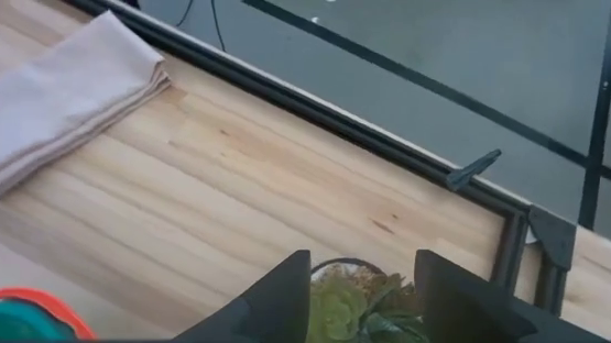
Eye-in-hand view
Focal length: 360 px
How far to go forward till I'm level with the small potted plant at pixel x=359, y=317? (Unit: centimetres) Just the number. 13.7
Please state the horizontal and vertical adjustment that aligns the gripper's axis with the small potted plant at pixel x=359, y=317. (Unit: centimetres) right by 0.9, down by 13.1
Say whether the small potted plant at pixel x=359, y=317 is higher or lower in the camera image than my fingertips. lower
